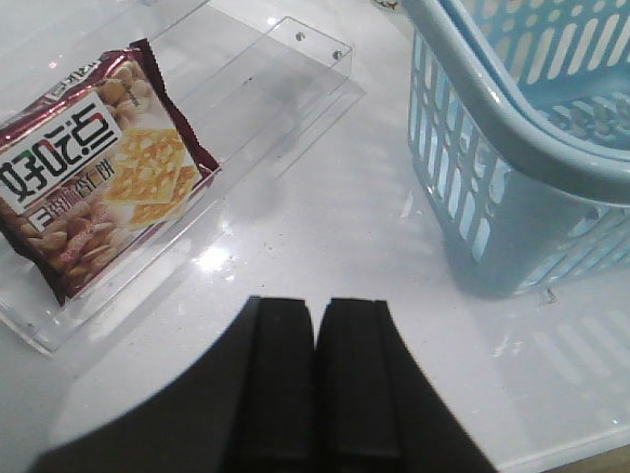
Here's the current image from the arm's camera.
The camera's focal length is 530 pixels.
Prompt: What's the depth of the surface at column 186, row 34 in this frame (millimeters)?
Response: Roughly 536 millimeters.

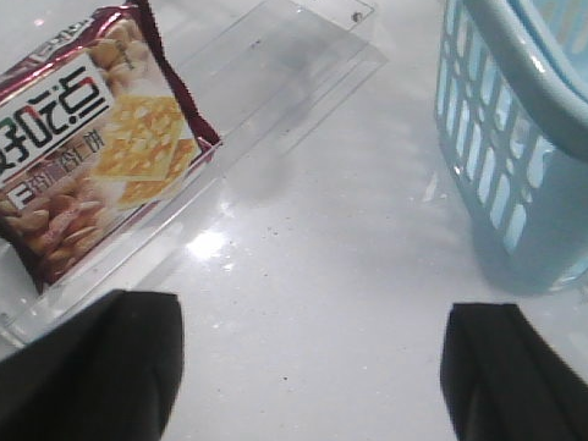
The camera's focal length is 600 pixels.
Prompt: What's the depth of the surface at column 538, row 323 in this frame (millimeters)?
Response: Roughly 362 millimeters.

